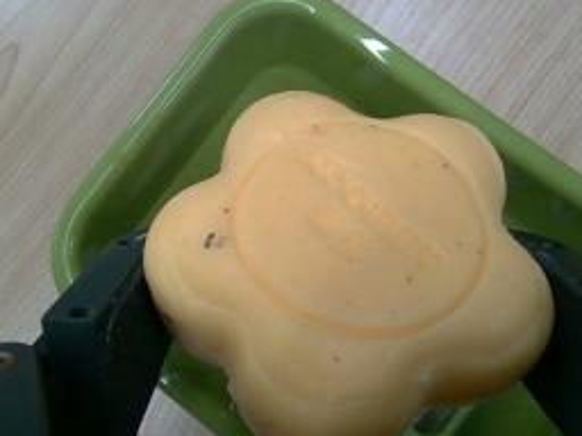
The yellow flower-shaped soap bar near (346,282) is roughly 2.0 in across.
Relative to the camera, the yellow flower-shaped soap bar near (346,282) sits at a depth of 2.4 in.
